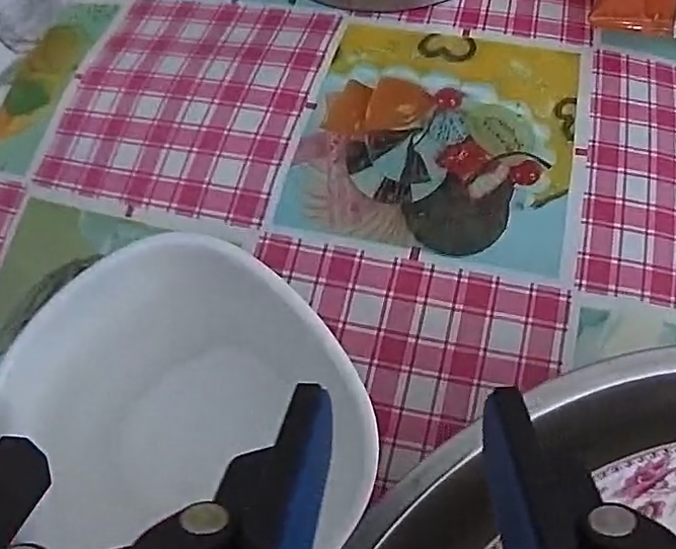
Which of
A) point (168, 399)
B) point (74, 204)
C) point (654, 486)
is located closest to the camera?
point (654, 486)

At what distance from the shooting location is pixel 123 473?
0.22 metres

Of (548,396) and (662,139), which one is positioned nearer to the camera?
(548,396)

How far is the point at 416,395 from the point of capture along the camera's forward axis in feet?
0.72

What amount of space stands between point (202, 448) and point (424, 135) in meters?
0.15

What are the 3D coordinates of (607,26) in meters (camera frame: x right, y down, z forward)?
(0.121, -0.112, 0.247)

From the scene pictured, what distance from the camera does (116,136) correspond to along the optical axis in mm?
278

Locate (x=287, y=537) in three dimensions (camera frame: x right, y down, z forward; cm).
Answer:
(-0.8, 3.8, 8.5)

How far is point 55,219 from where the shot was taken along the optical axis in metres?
0.27

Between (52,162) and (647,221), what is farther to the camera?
(52,162)

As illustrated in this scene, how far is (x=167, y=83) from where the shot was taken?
0.29 meters

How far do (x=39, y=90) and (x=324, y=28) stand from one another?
15.7 cm

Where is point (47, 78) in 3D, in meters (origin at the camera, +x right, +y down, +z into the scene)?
(-0.160, -0.103, 0.301)

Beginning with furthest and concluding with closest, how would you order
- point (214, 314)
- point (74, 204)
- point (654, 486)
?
point (74, 204)
point (214, 314)
point (654, 486)

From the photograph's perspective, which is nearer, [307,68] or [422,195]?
[422,195]

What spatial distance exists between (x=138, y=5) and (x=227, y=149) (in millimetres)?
127

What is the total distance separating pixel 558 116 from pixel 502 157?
0.114 feet

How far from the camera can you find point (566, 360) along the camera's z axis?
0.22 meters

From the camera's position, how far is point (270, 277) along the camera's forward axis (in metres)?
0.17

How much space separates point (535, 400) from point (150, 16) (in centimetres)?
28.0

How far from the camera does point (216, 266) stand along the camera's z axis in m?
0.18

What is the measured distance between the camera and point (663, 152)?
0.24m

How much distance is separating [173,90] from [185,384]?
141mm
